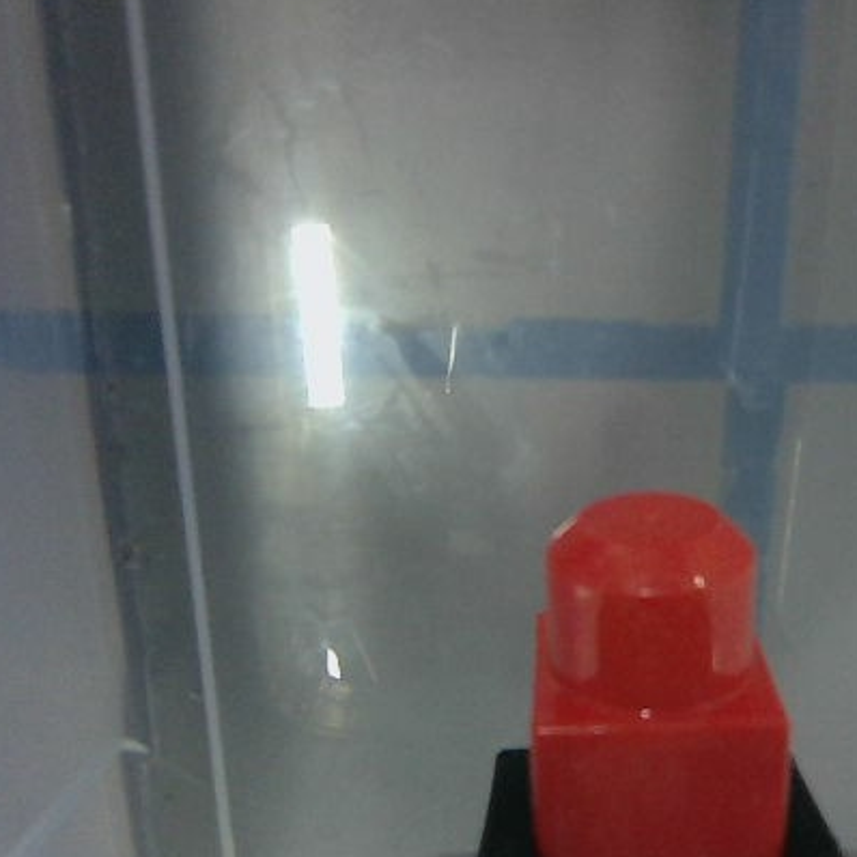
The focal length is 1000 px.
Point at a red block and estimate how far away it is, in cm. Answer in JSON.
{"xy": [657, 722], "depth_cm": 11.6}
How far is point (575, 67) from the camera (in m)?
0.148
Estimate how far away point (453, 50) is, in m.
0.146
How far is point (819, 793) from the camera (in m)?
0.190
